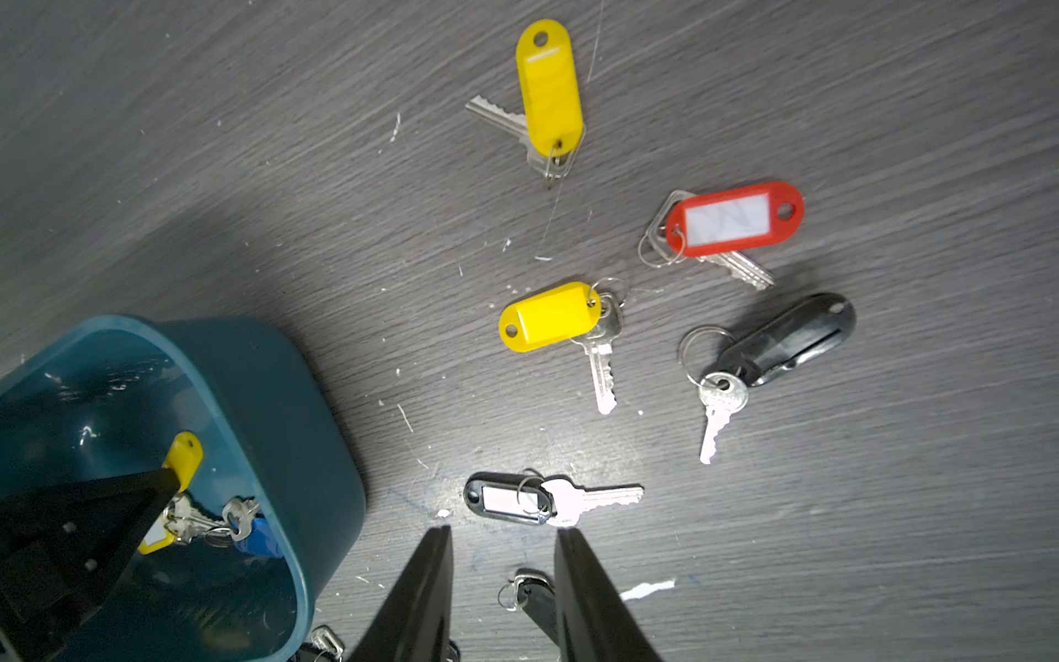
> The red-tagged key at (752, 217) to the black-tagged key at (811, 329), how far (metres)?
0.045 metres
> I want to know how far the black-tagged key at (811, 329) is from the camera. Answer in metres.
0.135 metres
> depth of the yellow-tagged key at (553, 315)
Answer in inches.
6.7 inches
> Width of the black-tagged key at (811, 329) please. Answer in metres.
0.021 metres
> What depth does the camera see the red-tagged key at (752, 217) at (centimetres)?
14.4 centimetres
